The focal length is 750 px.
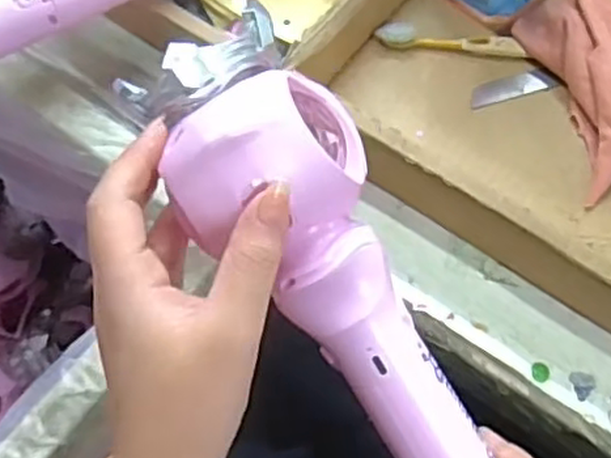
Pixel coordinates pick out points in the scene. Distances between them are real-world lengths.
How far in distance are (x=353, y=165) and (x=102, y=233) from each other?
0.352ft

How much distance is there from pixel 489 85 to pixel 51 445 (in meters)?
0.328

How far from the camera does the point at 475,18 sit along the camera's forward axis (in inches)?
20.41

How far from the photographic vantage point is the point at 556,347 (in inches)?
16.74

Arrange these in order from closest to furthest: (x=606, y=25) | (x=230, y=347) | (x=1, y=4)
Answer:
(x=230, y=347) → (x=1, y=4) → (x=606, y=25)

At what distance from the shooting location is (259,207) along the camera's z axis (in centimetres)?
29.5

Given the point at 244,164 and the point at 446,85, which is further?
the point at 446,85

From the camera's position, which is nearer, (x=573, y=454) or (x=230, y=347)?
(x=230, y=347)

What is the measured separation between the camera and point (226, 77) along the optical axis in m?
0.324

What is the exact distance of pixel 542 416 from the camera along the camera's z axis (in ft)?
1.372

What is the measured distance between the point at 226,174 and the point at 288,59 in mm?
170

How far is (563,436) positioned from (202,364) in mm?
232

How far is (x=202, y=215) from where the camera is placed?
1.012 ft

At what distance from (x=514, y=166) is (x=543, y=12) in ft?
0.380

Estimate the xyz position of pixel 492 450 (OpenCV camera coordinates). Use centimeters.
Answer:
(8.7, 10.0, 35.0)

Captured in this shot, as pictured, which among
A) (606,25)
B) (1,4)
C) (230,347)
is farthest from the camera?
(606,25)

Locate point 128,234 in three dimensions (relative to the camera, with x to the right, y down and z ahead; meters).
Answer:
(-0.065, 0.001, 0.301)

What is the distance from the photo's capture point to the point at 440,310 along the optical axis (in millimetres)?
433

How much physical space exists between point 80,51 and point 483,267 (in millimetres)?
311

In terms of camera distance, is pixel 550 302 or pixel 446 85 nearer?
pixel 550 302

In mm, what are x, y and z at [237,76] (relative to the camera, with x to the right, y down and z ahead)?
(-29, -67, 327)

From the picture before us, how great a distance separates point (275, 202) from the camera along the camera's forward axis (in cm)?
29.7

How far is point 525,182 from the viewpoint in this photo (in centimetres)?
45.9
